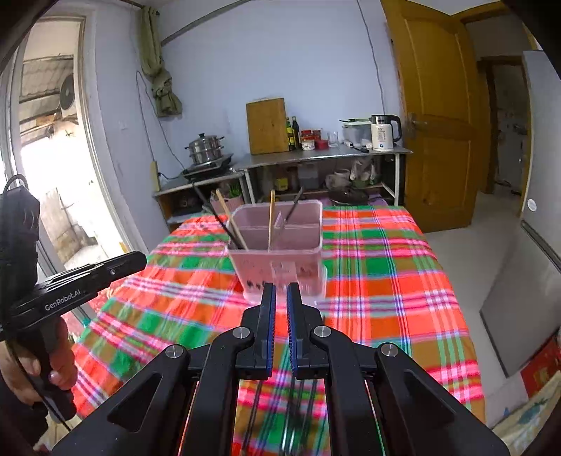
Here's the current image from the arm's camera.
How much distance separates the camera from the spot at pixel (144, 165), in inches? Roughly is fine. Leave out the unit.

51

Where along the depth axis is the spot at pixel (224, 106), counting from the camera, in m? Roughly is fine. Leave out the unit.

1.52

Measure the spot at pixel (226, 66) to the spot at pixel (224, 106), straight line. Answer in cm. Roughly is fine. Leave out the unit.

37

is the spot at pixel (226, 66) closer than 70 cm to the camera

No.

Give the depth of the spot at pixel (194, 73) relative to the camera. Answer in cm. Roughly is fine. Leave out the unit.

135

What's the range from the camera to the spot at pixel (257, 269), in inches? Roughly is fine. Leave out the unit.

13

